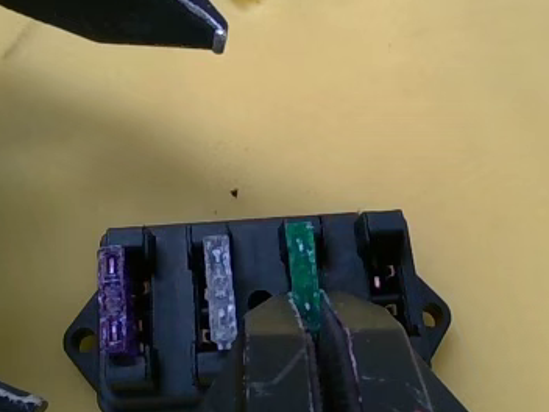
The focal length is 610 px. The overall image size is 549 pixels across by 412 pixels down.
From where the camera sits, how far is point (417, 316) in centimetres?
12.3

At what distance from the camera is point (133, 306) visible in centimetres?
11.3

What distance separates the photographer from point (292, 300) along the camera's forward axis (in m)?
0.102

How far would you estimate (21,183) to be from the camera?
150 mm

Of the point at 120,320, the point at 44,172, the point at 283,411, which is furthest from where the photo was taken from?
the point at 44,172

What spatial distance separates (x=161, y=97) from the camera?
0.535ft

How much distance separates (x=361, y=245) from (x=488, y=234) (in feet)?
0.139

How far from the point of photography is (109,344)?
10.7cm

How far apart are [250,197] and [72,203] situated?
1.70 inches

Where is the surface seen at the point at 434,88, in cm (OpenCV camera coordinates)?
(4.2, -3.0, 16.7)

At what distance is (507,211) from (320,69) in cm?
6.1

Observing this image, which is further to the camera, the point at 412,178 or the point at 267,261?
the point at 412,178

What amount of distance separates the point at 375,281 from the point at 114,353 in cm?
5.2

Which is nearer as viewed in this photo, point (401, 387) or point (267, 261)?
point (401, 387)

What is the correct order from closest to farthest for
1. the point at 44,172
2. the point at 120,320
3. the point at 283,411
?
the point at 283,411, the point at 120,320, the point at 44,172

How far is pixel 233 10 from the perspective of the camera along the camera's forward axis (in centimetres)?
17.7

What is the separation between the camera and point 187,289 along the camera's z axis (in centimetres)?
11.9

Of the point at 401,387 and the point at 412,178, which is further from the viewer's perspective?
the point at 412,178

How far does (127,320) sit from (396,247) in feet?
0.177

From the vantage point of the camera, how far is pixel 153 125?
0.523 ft

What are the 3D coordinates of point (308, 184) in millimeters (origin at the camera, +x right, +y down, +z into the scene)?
(8, -5, 154)

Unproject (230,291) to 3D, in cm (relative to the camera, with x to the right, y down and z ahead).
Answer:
(-0.8, 1.6, 11.5)

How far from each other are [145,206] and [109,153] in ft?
0.058
